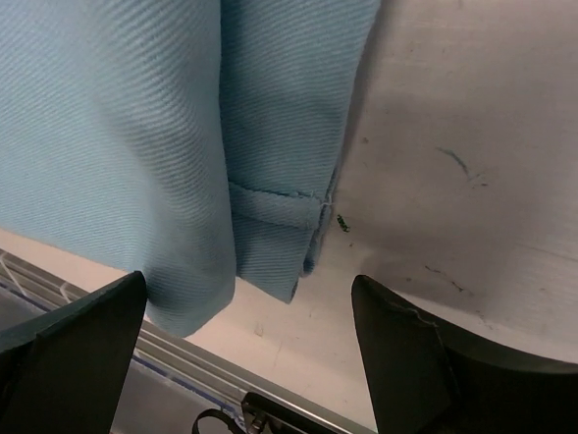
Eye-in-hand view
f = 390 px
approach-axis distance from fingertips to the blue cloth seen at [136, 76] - 9 mm
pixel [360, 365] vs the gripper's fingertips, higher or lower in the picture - lower
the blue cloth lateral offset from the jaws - left 25 mm
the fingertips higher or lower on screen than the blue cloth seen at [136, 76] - lower
